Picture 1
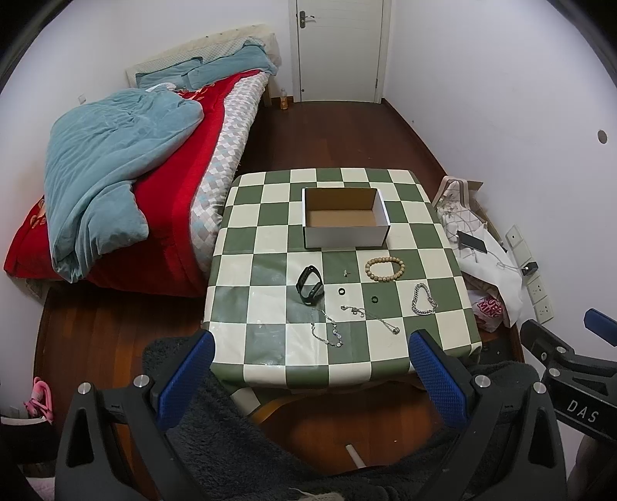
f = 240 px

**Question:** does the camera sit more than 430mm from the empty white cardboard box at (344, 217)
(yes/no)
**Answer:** Yes.

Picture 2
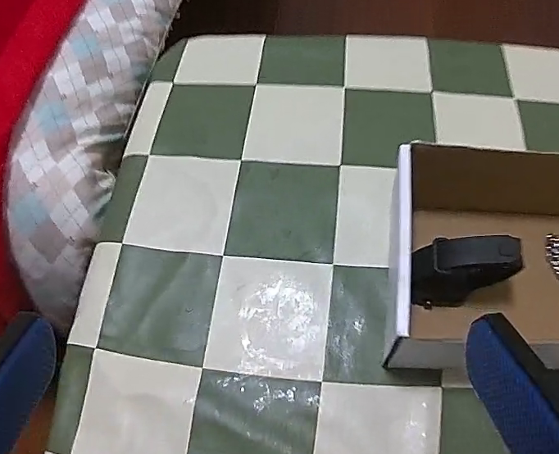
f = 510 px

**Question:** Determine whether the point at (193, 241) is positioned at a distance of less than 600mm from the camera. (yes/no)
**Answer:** Yes.

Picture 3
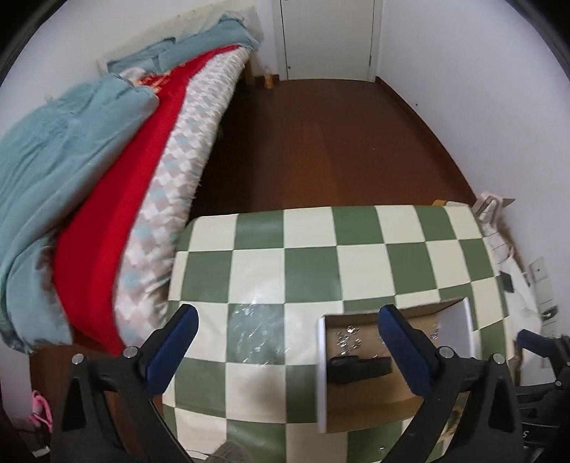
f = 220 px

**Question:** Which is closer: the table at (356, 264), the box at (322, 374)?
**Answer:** The box.

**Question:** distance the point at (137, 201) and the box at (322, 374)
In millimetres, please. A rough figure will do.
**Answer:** 408mm.

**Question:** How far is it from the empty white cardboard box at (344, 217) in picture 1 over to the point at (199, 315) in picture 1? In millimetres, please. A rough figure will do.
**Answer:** 708mm.

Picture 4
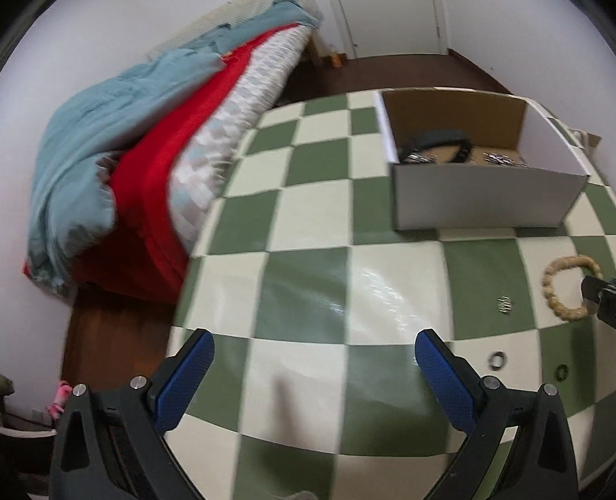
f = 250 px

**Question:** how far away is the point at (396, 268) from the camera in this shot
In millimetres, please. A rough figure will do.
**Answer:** 174mm.

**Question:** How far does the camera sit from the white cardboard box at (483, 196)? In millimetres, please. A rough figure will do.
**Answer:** 137mm.

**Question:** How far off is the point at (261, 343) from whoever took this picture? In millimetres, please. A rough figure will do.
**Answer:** 174mm.

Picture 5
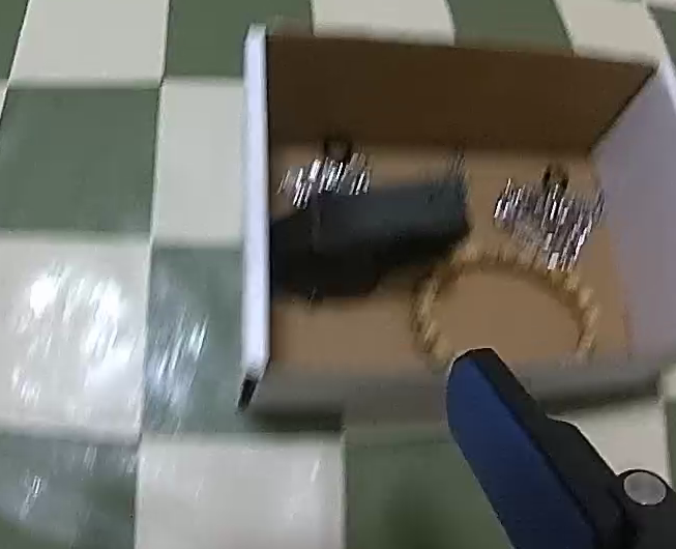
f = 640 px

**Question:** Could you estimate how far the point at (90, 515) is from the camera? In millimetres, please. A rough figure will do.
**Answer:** 206mm.

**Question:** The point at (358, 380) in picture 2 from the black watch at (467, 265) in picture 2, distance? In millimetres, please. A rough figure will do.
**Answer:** 95mm.

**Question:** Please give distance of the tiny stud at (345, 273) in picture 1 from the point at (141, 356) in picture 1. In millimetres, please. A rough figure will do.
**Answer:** 935mm.

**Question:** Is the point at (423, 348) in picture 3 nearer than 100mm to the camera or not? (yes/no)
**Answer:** Yes.

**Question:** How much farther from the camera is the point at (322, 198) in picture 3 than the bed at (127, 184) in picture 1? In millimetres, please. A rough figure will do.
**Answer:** 409mm.

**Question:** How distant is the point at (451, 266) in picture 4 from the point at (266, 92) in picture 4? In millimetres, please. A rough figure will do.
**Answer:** 579mm.

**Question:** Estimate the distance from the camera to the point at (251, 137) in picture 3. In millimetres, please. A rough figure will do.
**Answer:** 1158mm.

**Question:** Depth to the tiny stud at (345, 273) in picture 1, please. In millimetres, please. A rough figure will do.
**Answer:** 476mm.

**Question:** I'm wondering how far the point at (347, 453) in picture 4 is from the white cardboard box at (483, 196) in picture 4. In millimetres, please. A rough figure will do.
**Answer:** 197mm.

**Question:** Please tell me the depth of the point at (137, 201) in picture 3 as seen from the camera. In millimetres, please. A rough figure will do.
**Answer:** 339mm.

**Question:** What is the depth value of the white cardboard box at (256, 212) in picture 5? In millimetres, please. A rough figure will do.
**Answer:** 181mm.

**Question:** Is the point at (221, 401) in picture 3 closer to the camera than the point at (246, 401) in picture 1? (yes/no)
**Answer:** Yes.

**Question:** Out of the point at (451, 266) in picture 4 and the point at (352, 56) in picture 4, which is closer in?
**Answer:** The point at (451, 266) in picture 4.

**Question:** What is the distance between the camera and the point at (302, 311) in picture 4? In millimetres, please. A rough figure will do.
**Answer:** 179mm.

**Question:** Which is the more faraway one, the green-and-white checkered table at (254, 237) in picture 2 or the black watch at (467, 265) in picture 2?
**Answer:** The green-and-white checkered table.

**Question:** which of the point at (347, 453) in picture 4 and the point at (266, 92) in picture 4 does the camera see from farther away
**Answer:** The point at (266, 92) in picture 4.

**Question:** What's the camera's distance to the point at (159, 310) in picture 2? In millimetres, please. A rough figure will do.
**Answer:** 327mm.

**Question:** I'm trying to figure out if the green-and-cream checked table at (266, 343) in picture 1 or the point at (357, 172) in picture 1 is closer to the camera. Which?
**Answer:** The green-and-cream checked table at (266, 343) in picture 1.

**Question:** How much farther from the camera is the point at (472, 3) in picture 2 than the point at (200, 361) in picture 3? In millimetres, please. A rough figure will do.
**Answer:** 846mm.

